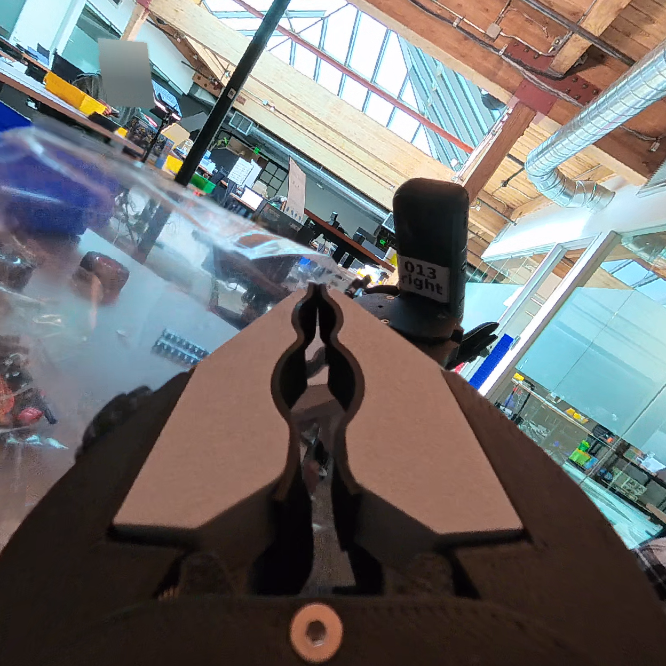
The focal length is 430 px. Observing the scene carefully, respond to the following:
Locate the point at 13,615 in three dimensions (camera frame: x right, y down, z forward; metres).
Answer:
(-0.041, 0.036, 0.053)

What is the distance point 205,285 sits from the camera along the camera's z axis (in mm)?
161

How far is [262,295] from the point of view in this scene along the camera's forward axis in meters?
0.165

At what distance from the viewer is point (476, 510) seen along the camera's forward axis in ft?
0.220

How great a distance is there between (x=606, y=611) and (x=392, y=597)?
0.028 meters

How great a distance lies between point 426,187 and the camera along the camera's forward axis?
25.5 cm

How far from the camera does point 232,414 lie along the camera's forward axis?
8.3 centimetres

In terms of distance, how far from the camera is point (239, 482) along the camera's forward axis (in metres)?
0.070

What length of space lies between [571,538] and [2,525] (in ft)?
0.788

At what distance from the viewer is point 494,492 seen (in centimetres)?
7.0

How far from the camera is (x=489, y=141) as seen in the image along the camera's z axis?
13.716 ft

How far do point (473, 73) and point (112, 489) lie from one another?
185.53 inches

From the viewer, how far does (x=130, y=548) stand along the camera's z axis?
0.061 meters

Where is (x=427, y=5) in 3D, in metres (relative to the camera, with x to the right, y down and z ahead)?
(0.834, -2.927, 3.884)

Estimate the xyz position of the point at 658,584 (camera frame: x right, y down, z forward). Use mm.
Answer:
(272, 211, 371)
